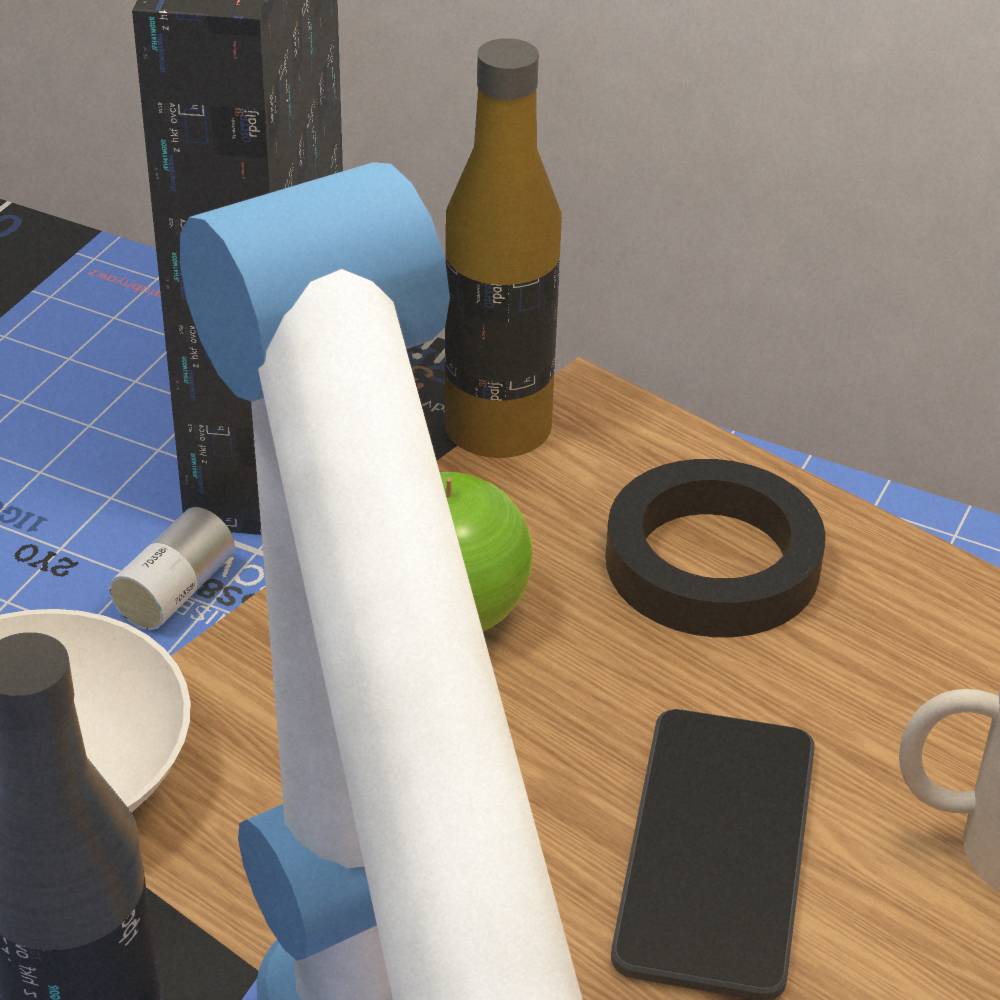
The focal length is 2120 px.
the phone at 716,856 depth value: 37.0 inches
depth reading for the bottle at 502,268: 42.5 inches
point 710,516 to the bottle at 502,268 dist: 6.9 inches
